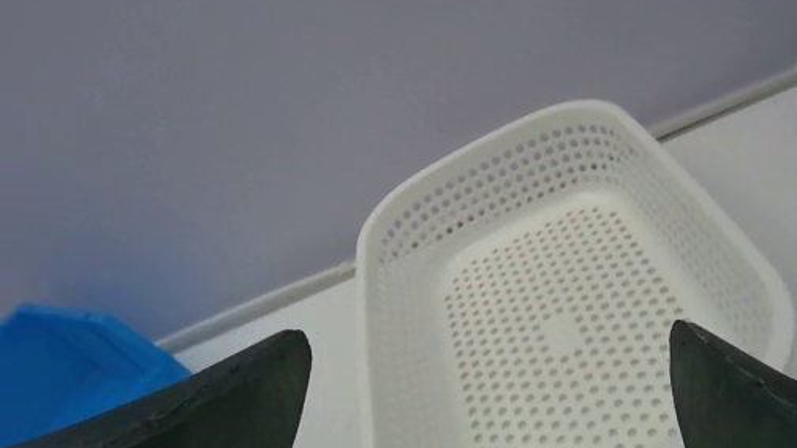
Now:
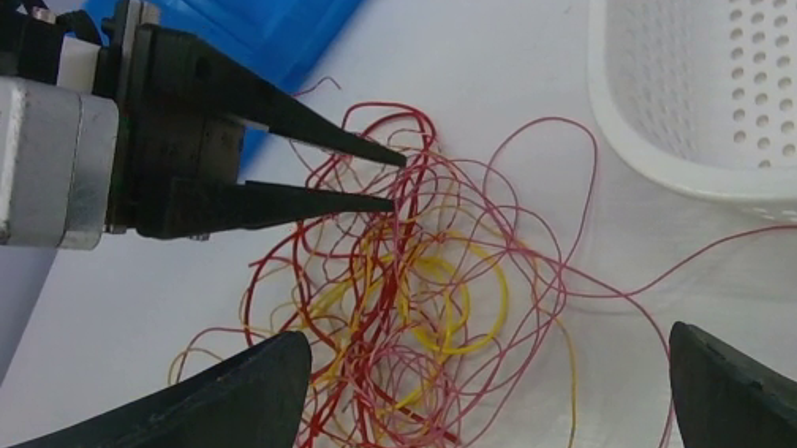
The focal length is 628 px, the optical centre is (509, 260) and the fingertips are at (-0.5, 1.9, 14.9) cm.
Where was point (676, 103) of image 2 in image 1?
out of view
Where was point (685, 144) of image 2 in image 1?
out of view
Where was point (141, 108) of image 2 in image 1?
out of view
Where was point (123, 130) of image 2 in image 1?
out of view
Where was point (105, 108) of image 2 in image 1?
out of view
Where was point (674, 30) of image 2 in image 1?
[429, 431]
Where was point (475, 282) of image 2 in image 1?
out of view
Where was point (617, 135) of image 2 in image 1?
out of view
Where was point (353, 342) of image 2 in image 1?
out of view
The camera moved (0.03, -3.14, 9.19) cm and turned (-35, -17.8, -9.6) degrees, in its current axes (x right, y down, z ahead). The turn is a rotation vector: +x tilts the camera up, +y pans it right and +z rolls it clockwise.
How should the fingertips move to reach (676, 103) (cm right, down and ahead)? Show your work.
Match in image 1: out of view, so can't triangulate
Estimated depth ~ 28.9 cm
Right of the camera = (x - centre x) * depth / focal length = (676 - 509) * 28.9 / 628 = 7.7 cm
Down from the camera = (y - centre y) * depth / focal length = (103 - 260) * 28.9 / 628 = -7.2 cm
From the fingertips = (right, down, depth) - fingertips = (7.7, -7.2, 28.9) - (-0.5, 1.9, 14.9) = (8.2, -9.1, 14.0) cm
Between the fingers? no
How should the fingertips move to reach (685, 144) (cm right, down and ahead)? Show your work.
Match in image 1: out of view, so can't triangulate
Estimated depth ~ 28.8 cm
Right of the camera = (x - centre x) * depth / focal length = (685 - 509) * 28.8 / 628 = 8.1 cm
Down from the camera = (y - centre y) * depth / focal length = (144 - 260) * 28.8 / 628 = -5.3 cm
From the fingertips = (right, down, depth) - fingertips = (8.1, -5.3, 28.8) - (-0.5, 1.9, 14.9) = (8.6, -7.2, 13.9) cm
Between the fingers? no
